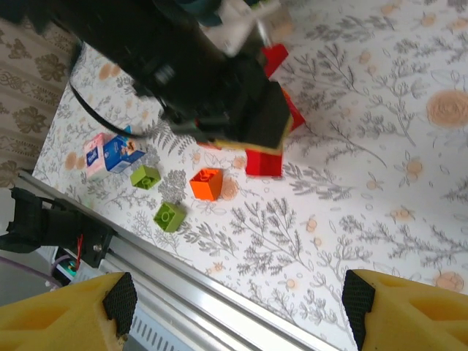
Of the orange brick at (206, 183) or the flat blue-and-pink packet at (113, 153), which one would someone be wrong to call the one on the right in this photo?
The flat blue-and-pink packet
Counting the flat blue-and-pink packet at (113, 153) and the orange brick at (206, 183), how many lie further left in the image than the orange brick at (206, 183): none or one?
One
